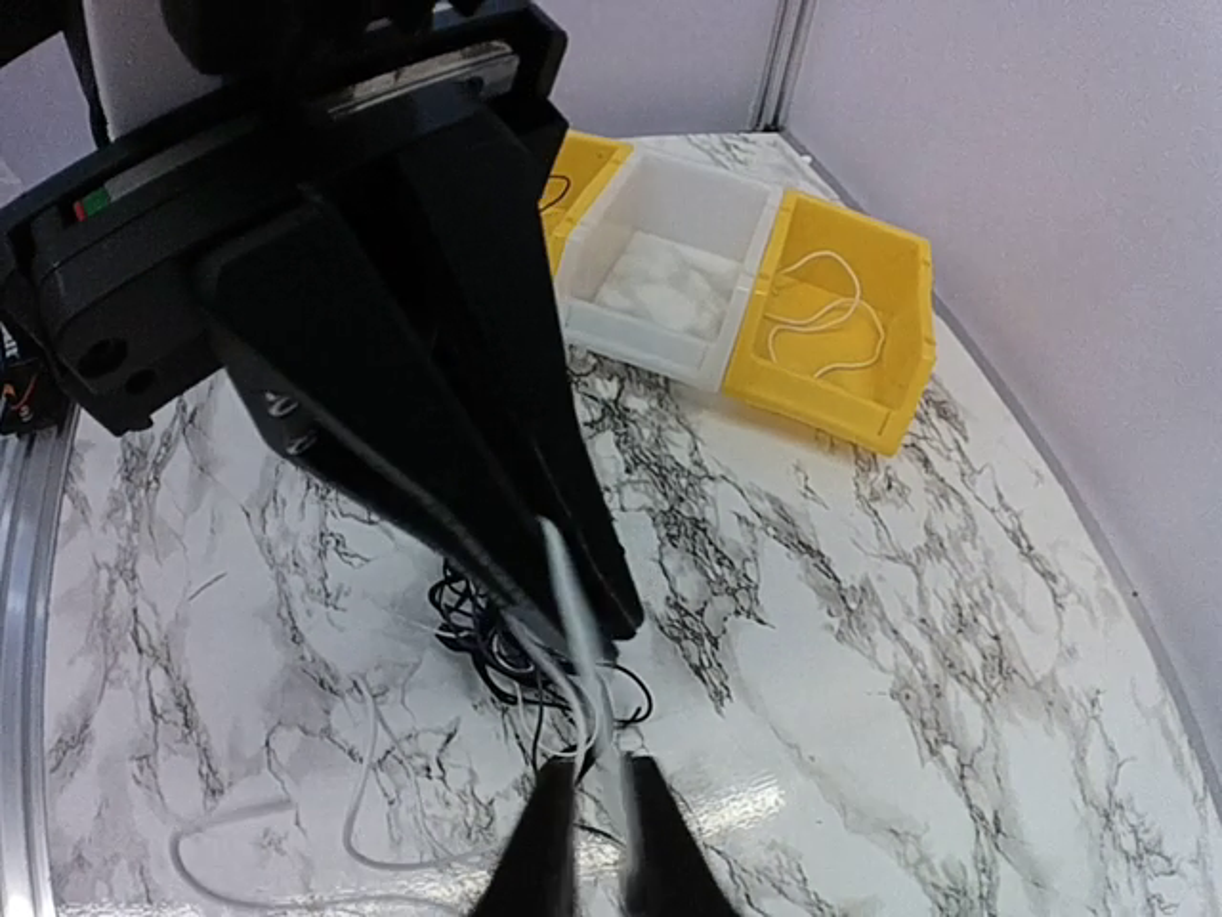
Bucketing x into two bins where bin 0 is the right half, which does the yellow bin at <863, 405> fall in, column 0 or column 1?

column 0

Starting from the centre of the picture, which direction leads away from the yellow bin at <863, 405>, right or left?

left

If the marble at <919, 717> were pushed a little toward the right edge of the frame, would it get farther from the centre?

yes

